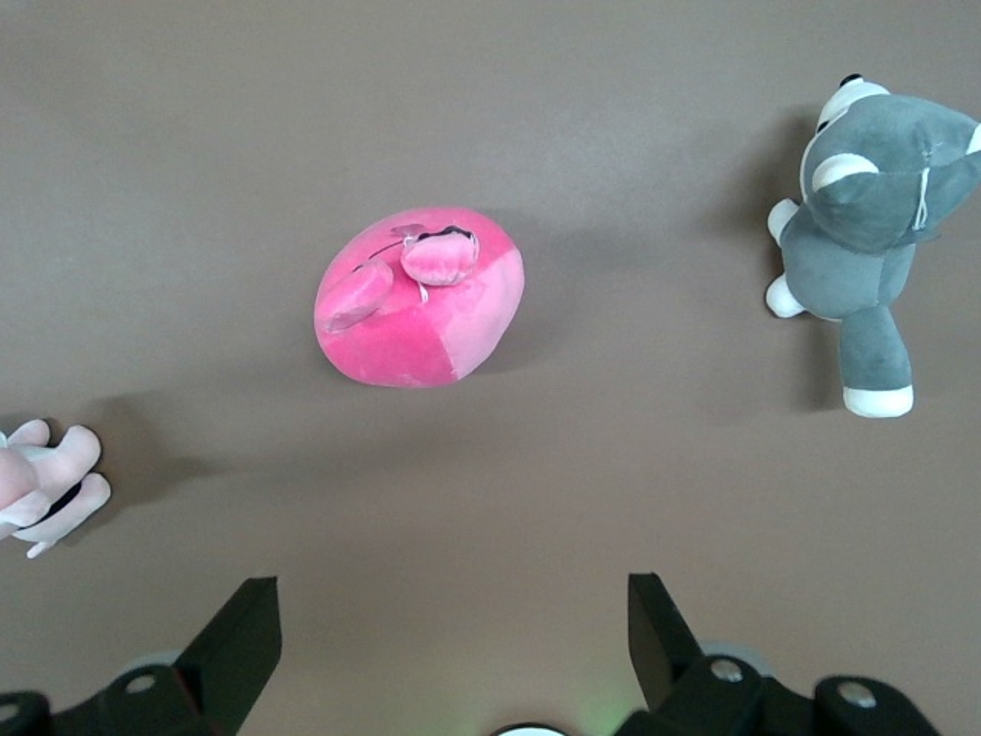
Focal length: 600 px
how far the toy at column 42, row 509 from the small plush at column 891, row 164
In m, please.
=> It's about 0.731 metres.
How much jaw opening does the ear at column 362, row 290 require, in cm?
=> About 2.8 centimetres, judging by the image.
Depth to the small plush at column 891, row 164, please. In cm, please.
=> About 40.6 centimetres from the camera.
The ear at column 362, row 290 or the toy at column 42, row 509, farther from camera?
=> The toy, by depth.
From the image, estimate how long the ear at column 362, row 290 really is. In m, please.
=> around 0.064 metres
